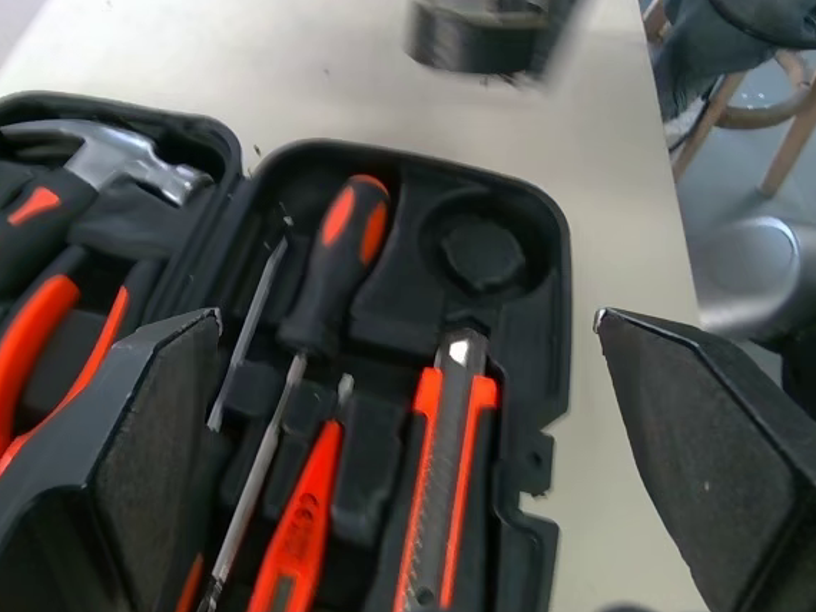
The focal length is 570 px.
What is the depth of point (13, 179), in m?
0.233
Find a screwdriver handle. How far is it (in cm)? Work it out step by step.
Position in the image: (351, 234)
Edges: (310, 254), (363, 276)
Span in pixels = √((363 − 310)² + (276 − 254)²) = 57 px
Actual span ≈ 2.2 cm
Depth = focal length × actual span / span in pixels = 570 × 2.2 / 57 = 22.0 cm
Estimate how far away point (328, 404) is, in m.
0.193
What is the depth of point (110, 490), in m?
0.060
